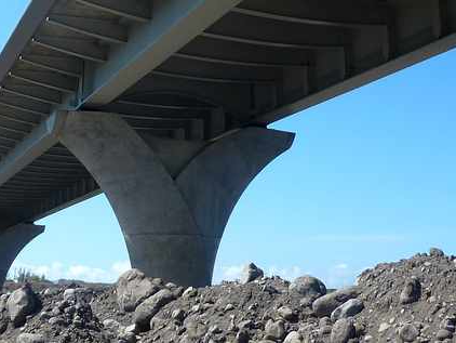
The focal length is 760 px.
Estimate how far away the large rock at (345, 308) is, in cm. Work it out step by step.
Endpoints: (330, 318), (363, 301)
Actual size ≈ 41.9 cm
Size in pixels = sqrt((363 - 330)^2 + (318 - 301)^2) = 37 px
Depth = focal length * actual size / size in pixels = 760 * 41.9 / 37 = 860.6 cm
